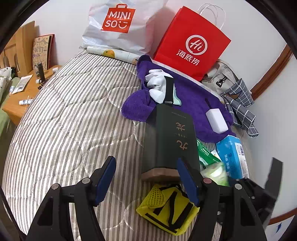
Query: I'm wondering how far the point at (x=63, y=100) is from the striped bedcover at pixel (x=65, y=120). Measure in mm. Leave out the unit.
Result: 54
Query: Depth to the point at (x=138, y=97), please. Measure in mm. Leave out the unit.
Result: 211
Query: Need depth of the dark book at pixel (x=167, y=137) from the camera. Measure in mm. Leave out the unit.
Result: 158
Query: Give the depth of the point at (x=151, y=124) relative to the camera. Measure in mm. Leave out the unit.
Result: 193
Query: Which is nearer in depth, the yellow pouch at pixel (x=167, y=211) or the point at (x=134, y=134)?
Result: yellow pouch at pixel (x=167, y=211)
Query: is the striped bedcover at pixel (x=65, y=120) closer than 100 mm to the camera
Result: No
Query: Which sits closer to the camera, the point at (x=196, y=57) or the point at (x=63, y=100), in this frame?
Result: point at (x=63, y=100)
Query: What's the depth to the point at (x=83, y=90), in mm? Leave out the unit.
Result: 218
